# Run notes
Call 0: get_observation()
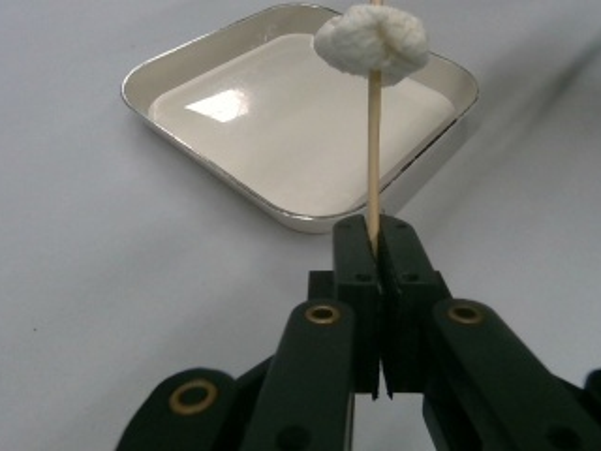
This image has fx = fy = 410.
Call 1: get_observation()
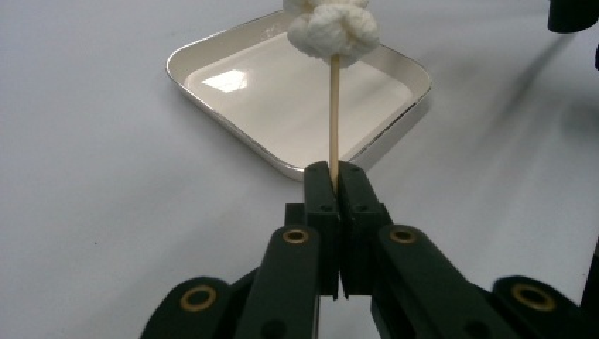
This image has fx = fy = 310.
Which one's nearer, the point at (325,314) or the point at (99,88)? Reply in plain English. Comparing the point at (325,314) with the point at (99,88), the nearer to the camera is the point at (325,314).
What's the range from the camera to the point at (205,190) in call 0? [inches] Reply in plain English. Relative to the camera, the point at (205,190) in call 0 sits at a depth of 7.6 inches.
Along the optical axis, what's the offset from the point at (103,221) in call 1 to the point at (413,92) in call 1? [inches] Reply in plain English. Compared with the point at (103,221) in call 1, the point at (413,92) in call 1 is farther from the lens by 3.4 inches.
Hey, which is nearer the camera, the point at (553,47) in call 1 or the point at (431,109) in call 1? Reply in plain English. Between the point at (431,109) in call 1 and the point at (553,47) in call 1, the nearer to the camera turns out to be the point at (431,109) in call 1.
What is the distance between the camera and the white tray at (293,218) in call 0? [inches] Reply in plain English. The white tray at (293,218) in call 0 is at a depth of 6.3 inches.
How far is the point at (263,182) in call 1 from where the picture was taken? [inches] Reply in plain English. The point at (263,182) in call 1 has a depth from the camera of 6.8 inches.
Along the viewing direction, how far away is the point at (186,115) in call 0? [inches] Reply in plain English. The image puts the point at (186,115) in call 0 at a depth of 8.8 inches.
